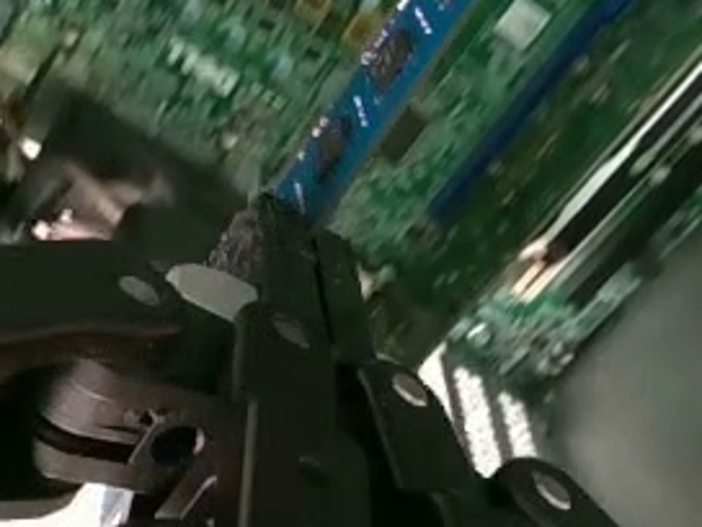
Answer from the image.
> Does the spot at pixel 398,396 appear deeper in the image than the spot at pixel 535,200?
No
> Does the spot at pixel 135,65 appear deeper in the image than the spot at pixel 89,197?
Yes
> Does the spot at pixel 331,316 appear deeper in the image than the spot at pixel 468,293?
No
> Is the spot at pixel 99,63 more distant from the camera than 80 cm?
No
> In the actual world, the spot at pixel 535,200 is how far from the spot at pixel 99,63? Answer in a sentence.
The actual distance between the spot at pixel 535,200 and the spot at pixel 99,63 is close to 15 cm.
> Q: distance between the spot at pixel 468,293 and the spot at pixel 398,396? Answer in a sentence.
The distance of the spot at pixel 468,293 from the spot at pixel 398,396 is about 20 cm.
